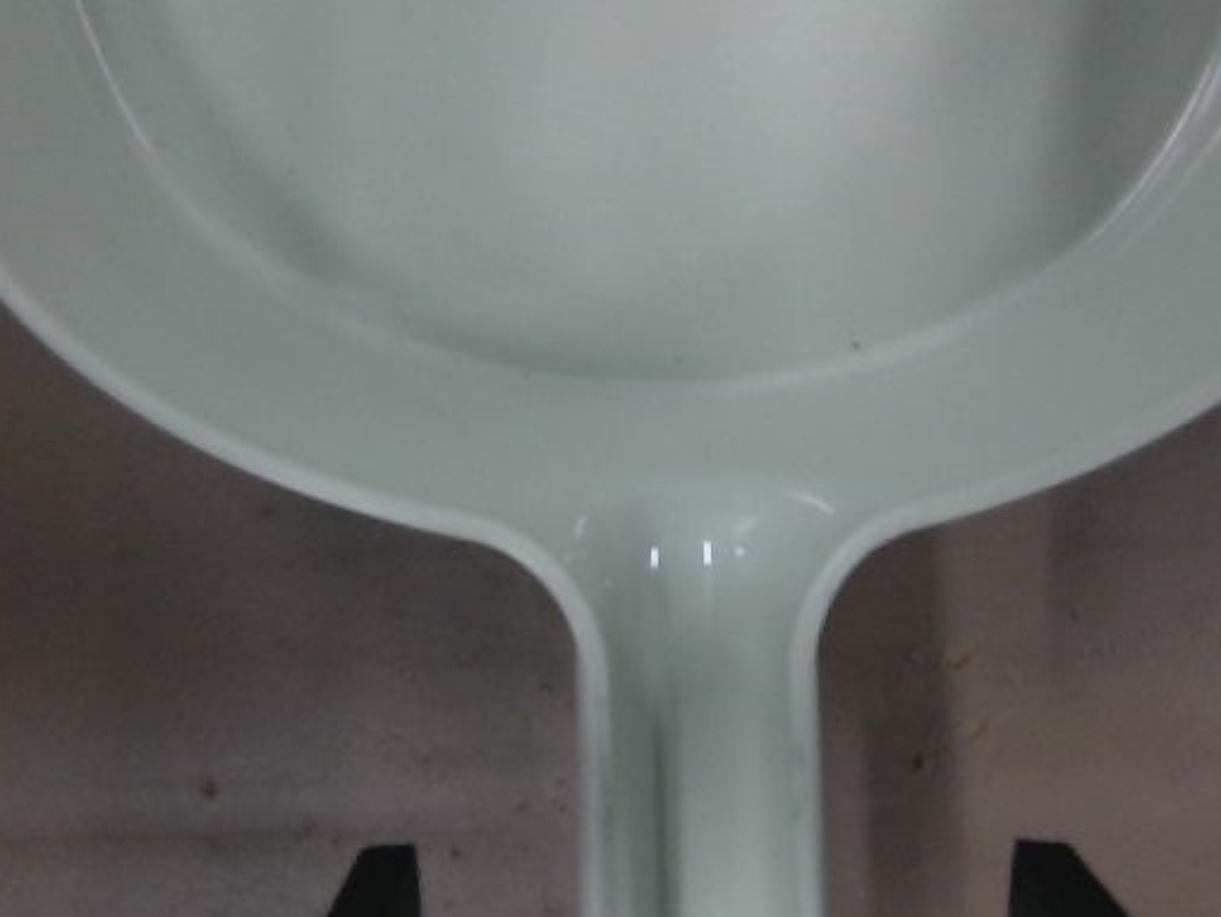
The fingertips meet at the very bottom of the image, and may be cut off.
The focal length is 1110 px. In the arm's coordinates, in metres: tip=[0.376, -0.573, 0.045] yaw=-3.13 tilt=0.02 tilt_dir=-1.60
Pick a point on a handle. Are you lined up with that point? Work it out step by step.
Handle: at (697, 638)
Going straight down, the gripper lands at: (711, 882)
Offset right in the picture ≈ -0.002 m
Offset up in the picture ≈ 0.039 m
Picture right, in the arm's axes = (cos(yaw), sin(yaw)) = (cos(-3.13), sin(-3.13)) = (-1.000, -0.012)
Picture up, in the arm's axes = (-sin(yaw), cos(yaw)) = (0.012, -1.000)
Move = offset right × picture right + offset up × picture up = -0.002 × (-1.000, -0.012) + 0.039 × (0.012, -1.000) = (0.002, -0.039) m
Target = tip + move = (0.376, -0.573) + (0.002, -0.039) = (0.378, -0.612) m
Length of the move = √(0.002² + (-0.039)²) = 0.039 m
Lined up (within 0.02 m)? 0.039 ≥ 0.02, so no
